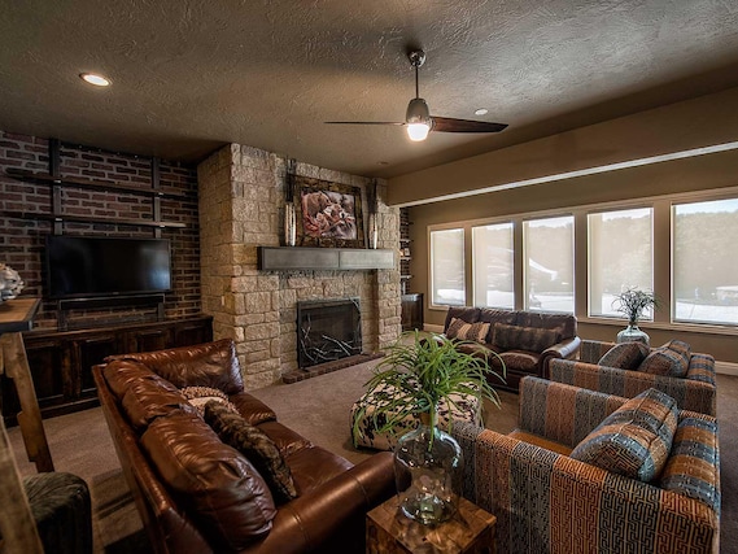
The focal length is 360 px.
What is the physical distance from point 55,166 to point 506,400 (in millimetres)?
5178

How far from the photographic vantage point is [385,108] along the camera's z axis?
10.1ft

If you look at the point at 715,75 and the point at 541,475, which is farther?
the point at 715,75

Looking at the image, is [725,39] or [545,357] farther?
[545,357]

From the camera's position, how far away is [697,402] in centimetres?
205

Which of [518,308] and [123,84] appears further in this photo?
[518,308]

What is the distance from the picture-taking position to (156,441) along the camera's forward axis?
1.27m

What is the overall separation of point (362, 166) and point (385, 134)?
128cm

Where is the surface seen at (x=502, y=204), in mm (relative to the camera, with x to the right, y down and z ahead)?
(2362, -1277, 6216)

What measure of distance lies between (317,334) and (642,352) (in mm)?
3612

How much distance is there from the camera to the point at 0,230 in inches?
140

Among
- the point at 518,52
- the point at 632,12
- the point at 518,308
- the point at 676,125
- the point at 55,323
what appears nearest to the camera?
the point at 632,12

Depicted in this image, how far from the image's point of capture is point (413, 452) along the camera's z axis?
50.7 inches

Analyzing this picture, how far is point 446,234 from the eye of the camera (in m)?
7.21

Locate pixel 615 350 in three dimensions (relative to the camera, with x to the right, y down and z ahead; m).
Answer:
(1.86, 0.56, 2.62)

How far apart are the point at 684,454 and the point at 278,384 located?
12.7ft

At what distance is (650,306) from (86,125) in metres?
6.73

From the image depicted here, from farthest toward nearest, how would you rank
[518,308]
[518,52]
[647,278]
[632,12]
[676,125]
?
[518,308] > [647,278] > [676,125] > [518,52] > [632,12]

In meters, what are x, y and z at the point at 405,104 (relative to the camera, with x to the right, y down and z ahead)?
(0.31, -1.45, 3.01)

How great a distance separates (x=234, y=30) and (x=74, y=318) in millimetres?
3501

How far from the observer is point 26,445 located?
2.01m

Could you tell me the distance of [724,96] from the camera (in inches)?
111

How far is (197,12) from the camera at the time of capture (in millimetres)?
1945
